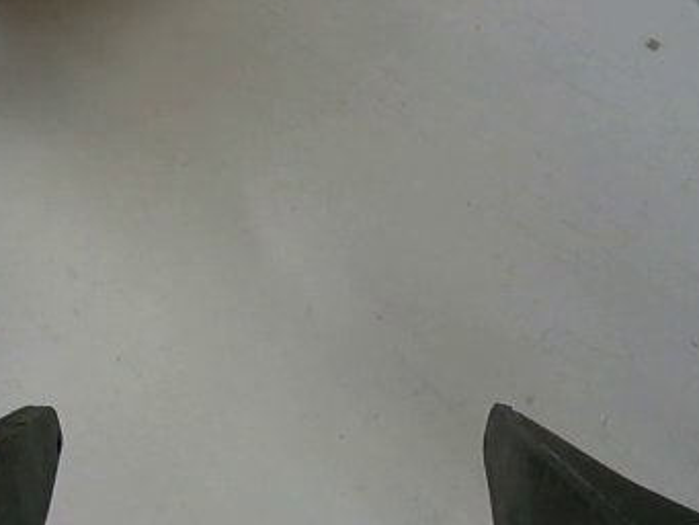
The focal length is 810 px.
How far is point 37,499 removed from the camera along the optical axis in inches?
5.32

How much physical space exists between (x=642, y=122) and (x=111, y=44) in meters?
0.30

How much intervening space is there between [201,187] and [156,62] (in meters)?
0.10

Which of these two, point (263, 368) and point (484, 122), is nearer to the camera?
point (263, 368)

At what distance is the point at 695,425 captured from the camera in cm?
31.5

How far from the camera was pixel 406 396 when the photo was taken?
0.35 m

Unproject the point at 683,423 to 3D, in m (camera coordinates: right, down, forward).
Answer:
(0.131, 0.063, 0.317)

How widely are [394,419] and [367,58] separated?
194 mm

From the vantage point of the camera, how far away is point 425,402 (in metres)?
0.34

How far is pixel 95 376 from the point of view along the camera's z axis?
392 millimetres

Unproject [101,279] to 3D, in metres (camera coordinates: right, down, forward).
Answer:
(-0.130, 0.009, 0.416)

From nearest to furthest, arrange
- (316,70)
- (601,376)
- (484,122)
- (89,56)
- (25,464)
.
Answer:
(25,464), (601,376), (484,122), (316,70), (89,56)

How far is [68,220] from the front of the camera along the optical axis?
43.8 centimetres

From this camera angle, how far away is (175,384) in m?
0.38

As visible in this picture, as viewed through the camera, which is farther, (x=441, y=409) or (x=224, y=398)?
(x=224, y=398)

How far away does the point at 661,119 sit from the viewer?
1.229 ft

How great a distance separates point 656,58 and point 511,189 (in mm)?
91

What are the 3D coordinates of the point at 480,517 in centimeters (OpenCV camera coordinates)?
(5.3, 10.3, 32.0)

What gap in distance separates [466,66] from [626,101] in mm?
79

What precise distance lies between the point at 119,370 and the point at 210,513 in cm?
8.9

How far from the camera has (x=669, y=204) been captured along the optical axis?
0.36 metres

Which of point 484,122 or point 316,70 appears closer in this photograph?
point 484,122

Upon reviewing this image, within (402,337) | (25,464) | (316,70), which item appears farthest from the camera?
(316,70)
